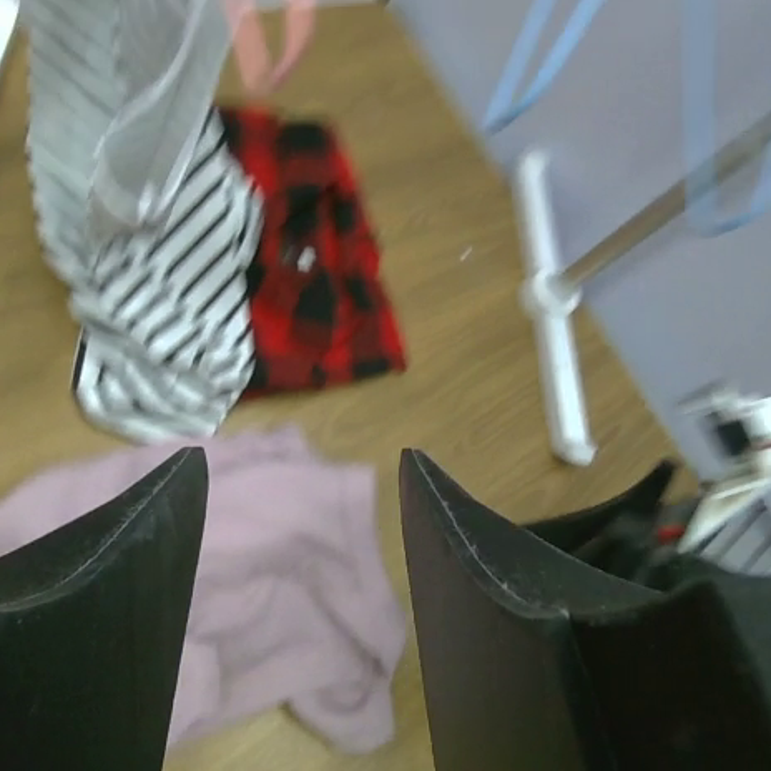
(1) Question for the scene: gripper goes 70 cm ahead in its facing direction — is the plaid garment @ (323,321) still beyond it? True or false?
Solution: False.
